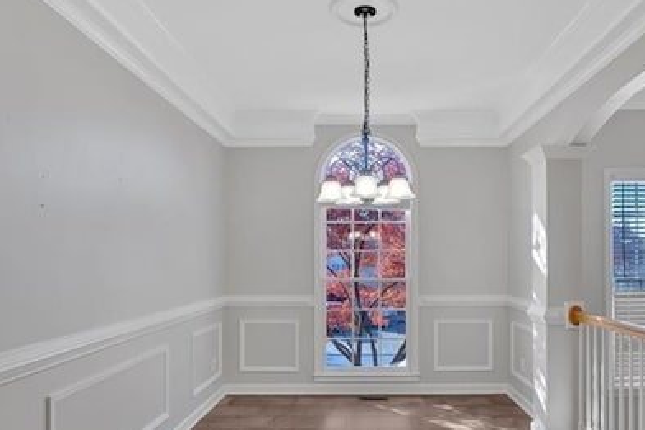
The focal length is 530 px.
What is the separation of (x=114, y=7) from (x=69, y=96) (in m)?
0.58

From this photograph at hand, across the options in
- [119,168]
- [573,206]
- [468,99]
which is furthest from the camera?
[468,99]

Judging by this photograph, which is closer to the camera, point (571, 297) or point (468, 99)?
point (571, 297)

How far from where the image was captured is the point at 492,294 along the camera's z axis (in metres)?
5.41

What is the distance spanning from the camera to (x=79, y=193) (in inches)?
112

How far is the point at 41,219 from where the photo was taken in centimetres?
250

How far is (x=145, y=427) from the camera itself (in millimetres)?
3538

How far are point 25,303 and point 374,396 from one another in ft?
12.5

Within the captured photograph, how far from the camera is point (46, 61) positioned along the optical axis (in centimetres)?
261

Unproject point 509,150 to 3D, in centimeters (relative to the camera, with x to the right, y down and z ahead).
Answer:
(196, -66, 546)

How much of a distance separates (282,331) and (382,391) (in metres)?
1.24

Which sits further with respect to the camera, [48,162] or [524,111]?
[524,111]

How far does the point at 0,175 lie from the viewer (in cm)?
225

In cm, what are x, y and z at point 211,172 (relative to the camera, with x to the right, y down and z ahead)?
(-105, -39, 526)

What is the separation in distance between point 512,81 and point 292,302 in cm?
304

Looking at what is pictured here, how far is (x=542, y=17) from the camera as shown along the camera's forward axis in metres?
3.27

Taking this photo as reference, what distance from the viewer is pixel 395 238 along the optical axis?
5.65 m

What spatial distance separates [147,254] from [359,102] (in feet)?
8.28

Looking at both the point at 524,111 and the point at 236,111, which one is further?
the point at 236,111

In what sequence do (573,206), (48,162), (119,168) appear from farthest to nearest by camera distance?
(573,206)
(119,168)
(48,162)

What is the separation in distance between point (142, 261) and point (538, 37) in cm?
302

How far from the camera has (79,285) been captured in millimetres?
2783

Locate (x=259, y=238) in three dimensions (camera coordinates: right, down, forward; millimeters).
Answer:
(-660, 262, 5716)
